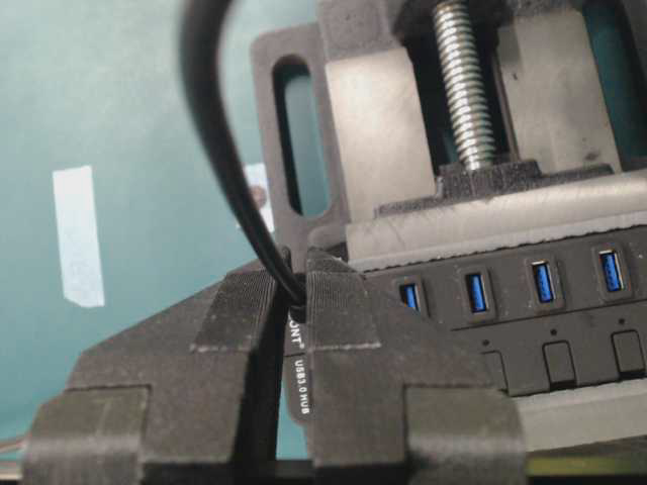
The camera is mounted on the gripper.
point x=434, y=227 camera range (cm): 21
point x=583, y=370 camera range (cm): 20
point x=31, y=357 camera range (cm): 28
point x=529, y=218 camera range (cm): 21
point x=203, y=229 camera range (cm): 28
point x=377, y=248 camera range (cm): 21
